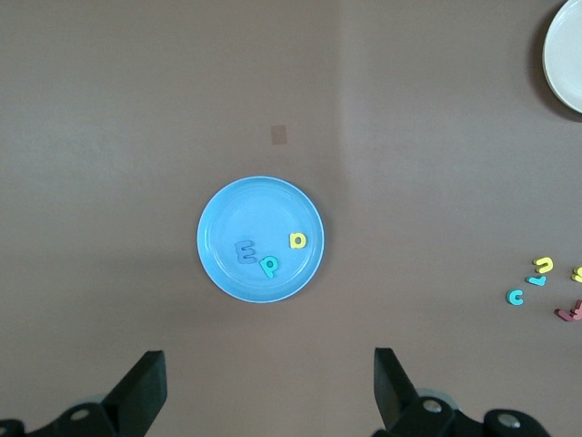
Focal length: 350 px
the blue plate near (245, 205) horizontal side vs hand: Left
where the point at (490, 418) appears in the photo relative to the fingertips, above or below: Below
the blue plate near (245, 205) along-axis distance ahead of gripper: 400 mm
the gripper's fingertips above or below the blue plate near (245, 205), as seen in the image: Below
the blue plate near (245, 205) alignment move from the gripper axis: Left 66 mm; up 54 mm
